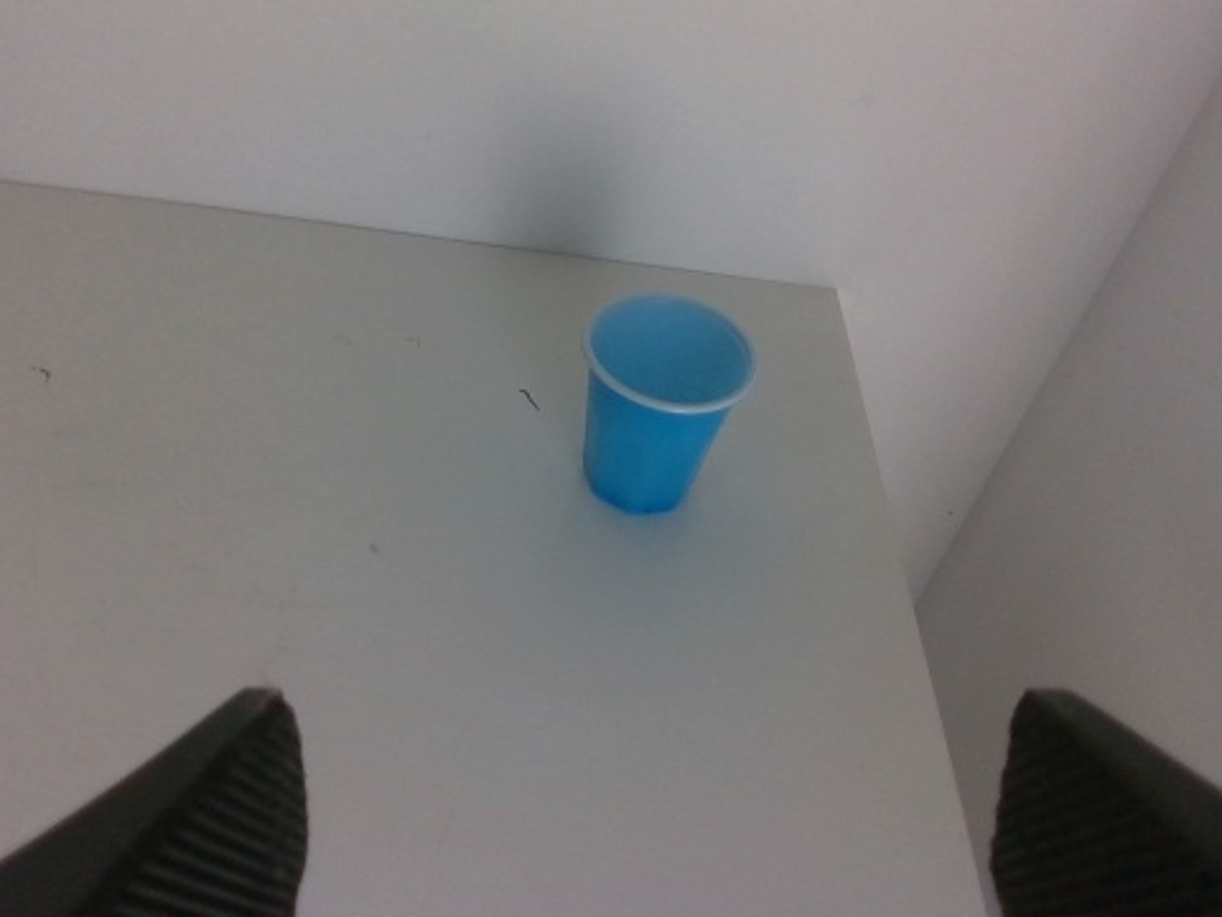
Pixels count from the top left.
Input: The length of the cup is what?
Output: 9.3 cm
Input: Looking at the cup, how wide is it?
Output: 5.8 cm
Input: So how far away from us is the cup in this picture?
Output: 49.9 cm
